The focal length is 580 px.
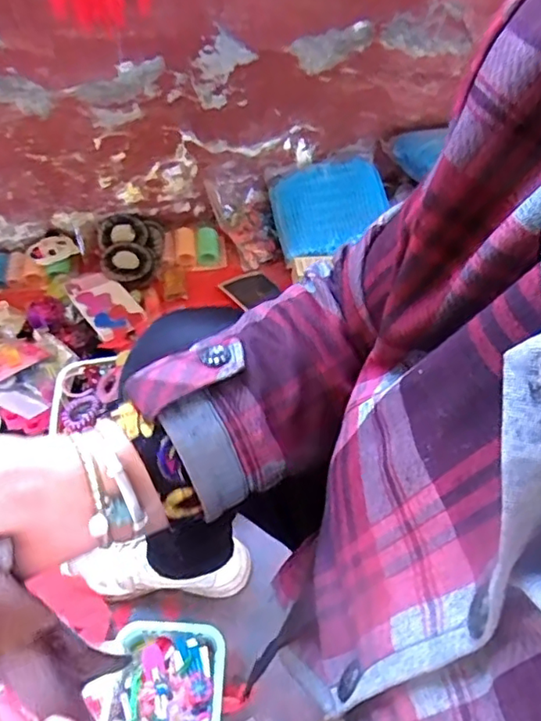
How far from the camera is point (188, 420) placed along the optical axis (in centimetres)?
30.2

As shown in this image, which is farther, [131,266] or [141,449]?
[131,266]

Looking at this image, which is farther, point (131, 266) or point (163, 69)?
point (131, 266)

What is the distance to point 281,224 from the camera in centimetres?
114.9

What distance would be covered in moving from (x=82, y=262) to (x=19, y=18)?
0.410 m

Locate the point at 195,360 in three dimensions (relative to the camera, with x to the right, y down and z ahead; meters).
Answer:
(-0.042, 0.000, 0.325)

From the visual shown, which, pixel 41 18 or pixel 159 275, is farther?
pixel 159 275

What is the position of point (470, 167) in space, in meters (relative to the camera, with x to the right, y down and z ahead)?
(0.075, -0.072, 0.215)

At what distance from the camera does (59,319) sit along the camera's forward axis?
3.197 ft

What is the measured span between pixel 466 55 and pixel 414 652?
118.9 centimetres

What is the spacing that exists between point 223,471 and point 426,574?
5.03 inches

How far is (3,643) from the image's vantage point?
0.288m

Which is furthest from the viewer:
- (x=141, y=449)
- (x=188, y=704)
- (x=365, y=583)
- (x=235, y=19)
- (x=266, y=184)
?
(x=266, y=184)

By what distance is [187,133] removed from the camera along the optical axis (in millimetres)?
1030

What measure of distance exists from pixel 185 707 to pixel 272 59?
966 mm

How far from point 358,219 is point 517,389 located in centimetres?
103.8

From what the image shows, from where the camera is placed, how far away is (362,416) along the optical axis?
28.2 cm

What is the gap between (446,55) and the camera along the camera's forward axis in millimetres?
1093

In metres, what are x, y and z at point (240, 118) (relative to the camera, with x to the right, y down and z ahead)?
(-0.054, -0.437, 1.040)

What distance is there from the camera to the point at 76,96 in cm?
92.9

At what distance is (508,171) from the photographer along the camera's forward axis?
216mm

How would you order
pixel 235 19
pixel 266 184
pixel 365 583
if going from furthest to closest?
pixel 266 184, pixel 235 19, pixel 365 583

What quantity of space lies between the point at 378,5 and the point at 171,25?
36.1 centimetres
